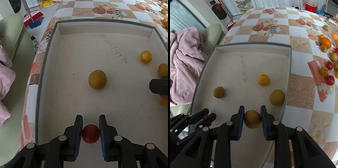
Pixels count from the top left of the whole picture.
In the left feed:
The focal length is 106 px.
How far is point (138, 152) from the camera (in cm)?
6.3
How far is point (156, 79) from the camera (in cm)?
11.5
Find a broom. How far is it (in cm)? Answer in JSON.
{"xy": [34, 16], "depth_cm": 96.8}
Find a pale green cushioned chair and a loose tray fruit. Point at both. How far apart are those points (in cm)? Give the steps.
Pale green cushioned chair: pixel (10, 30), depth ≈ 40.3 cm
Loose tray fruit: pixel (97, 79), depth ≈ 13.4 cm
Gap across the image ≈ 59.1 cm
Depth gap = 40.3 − 13.4 = 26.9 cm
Distance = √(gap across the image² + depth gap²) = √(59.1² + 26.9²) = 64.9 cm
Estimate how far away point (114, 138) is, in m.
0.077
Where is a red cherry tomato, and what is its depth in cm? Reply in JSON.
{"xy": [90, 135], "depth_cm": 10.3}
